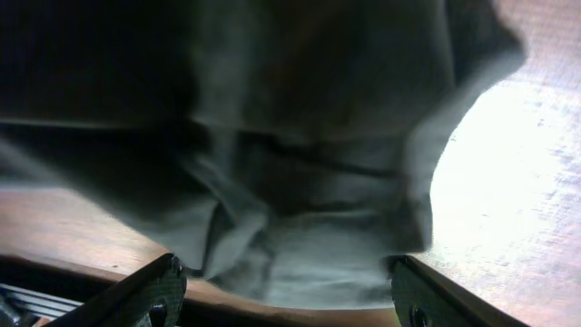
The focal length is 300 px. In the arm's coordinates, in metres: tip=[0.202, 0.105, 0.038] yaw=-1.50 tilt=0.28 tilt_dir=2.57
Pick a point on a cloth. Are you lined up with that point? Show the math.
Cloth: at (245, 119)
Going straight down, the gripper lands at: (304, 185)
Offset right in the image ≈ -0.025 m
Offset up in the image ≈ 0.027 m
Image right, in the arm's axes = (cos(yaw), sin(yaw)) = (cos(-1.50), sin(-1.50)) = (0.071, -0.997)
Image up, in the arm's axes = (-sin(yaw), cos(yaw)) = (0.997, 0.071)
Move = offset right · image right + offset up · image up = -0.025 · (0.071, -0.997) + 0.027 · (0.997, 0.071) = (0.025, 0.027) m
Goal = tip + move = (0.202, 0.105) + (0.025, 0.027) = (0.227, 0.132) m
Distance to move = √(0.025² + 0.027²) = 0.037 m
Lined up (within 0.02 m)? 0.037 ≥ 0.02, so no
